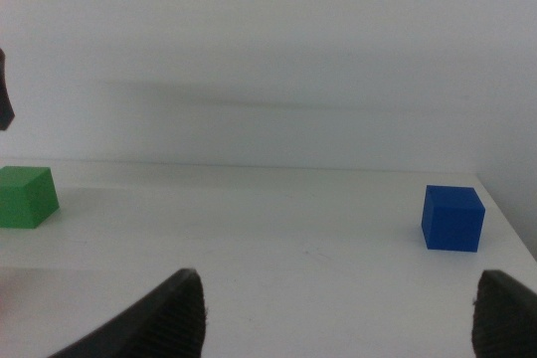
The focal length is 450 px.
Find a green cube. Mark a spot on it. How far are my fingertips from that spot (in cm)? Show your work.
Where the fingertips would meet: pixel (339, 302), depth: about 11.9 cm
Green cube: pixel (30, 203), depth: about 48.8 cm
Ahead = object depth - fingertip depth = 48.8 - 11.9 = 36.9 cm
Right of the fingertips: about -31.2 cm
Down from the fingertips: about -0.8 cm
Distance = sqrt(ahead^2 + right^2 + down^2) = sqrt(36.9^2 + (-31.2)^2 + (-0.8)^2) = 48.3 cm
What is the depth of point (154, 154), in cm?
68.6
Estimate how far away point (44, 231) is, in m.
0.491
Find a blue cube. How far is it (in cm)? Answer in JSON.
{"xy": [453, 212], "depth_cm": 46.3}
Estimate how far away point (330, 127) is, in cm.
66.6
